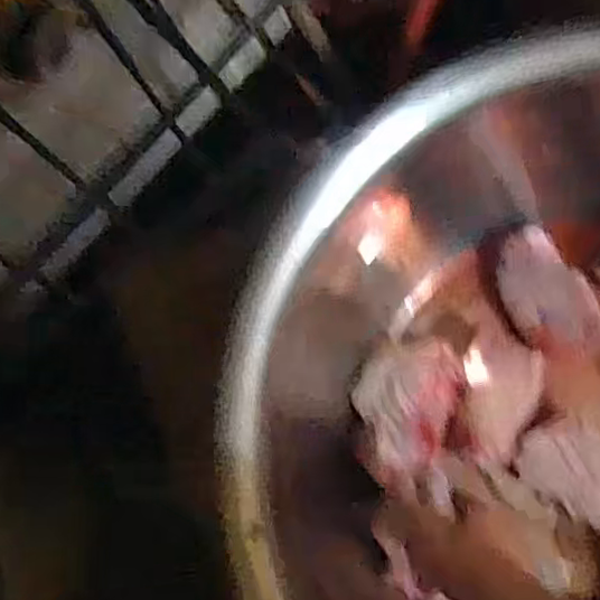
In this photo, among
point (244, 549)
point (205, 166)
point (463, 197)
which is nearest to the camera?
point (244, 549)

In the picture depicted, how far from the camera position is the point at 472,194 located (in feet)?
2.181

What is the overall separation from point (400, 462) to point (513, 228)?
23.5 centimetres

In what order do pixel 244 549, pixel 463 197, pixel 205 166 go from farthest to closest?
pixel 205 166
pixel 463 197
pixel 244 549

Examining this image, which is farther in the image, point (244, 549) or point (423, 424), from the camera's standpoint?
point (423, 424)

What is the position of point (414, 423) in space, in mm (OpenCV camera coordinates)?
(99, 107, 610)

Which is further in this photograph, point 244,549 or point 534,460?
point 534,460

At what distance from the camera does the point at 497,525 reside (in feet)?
2.180

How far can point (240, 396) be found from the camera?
19.41 inches

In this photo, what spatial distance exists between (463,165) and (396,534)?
339mm

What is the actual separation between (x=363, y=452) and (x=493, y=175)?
27.8 centimetres

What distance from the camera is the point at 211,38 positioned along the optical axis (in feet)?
1.651

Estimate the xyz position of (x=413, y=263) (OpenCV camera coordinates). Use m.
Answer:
(0.108, -0.034, 0.680)

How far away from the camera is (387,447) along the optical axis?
622mm

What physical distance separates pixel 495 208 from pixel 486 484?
257 mm

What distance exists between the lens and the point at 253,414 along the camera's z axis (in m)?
0.494

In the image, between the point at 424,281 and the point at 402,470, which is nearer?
the point at 402,470

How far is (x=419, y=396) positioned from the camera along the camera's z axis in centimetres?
61.0

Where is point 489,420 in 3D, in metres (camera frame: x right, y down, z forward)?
(0.167, 0.106, 0.617)

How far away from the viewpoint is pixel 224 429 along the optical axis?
0.489 meters

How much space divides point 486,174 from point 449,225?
0.057 meters

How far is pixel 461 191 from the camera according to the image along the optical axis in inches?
26.31

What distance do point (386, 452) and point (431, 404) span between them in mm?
58
